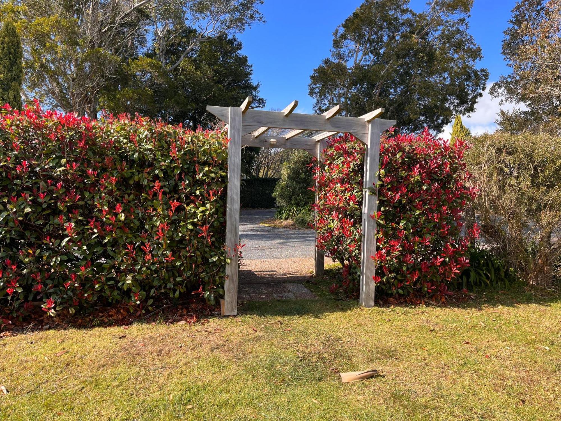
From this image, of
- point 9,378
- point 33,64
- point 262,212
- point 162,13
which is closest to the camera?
point 9,378

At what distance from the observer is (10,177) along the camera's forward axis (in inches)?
139

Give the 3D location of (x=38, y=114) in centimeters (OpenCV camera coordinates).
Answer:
(-242, -97, 369)

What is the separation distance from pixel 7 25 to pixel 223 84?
10.4 metres

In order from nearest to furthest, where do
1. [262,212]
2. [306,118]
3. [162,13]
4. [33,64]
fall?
[306,118]
[33,64]
[162,13]
[262,212]

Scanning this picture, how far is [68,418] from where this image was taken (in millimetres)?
2318

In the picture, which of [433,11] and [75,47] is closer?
[75,47]

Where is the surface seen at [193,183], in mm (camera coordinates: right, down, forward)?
(-949, -294, 3996)

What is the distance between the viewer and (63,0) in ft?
48.9

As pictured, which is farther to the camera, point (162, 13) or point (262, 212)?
point (262, 212)

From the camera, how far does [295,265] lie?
7.20 meters

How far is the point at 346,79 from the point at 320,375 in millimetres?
19379

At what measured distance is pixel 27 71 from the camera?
44.3ft

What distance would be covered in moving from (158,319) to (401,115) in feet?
62.6

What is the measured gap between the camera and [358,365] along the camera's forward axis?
3.06 m

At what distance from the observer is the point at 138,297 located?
3846mm

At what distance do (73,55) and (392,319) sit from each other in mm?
14629

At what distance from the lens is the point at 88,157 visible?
3670mm

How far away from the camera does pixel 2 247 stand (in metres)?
3.56

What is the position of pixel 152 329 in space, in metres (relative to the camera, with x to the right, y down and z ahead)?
(-1.28, 1.19, 3.70)

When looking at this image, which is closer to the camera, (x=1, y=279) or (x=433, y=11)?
(x=1, y=279)

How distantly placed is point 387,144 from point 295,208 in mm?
10299

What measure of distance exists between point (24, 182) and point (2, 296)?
1.16 metres
